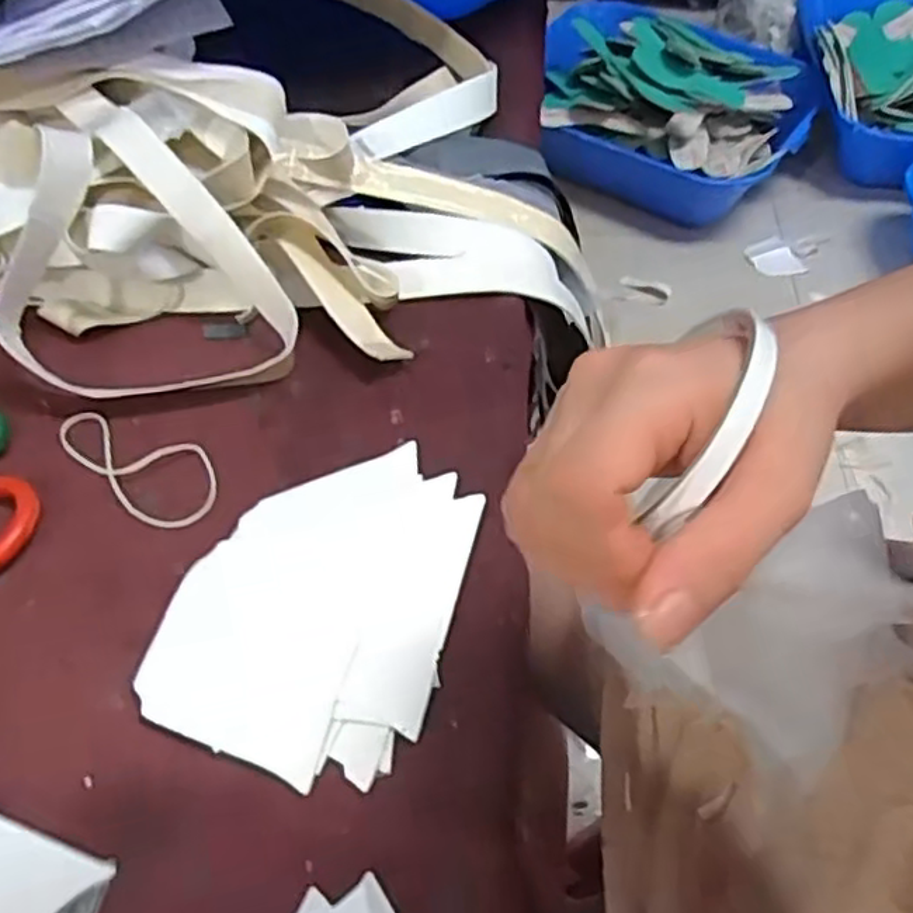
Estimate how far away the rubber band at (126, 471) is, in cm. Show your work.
Edges: (58, 441), (218, 492)
Actual size ≈ 8.5 cm
Size in pixels = √((218 − 58)² + (492 − 441)²) = 168 px
Focal length ≈ 840 px
Depth = focal length × actual size / size in pixels = 840 × 8.5 / 168 = 42.5 cm
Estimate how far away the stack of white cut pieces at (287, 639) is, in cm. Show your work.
Edges: (411, 440), (256, 768)
Actual size ≈ 16.7 cm
Size in pixels = √((411 − 256)² + (768 − 440)²) = 363 px
Depth = focal length × actual size / size in pixels = 840 × 16.7 / 363 = 38.6 cm
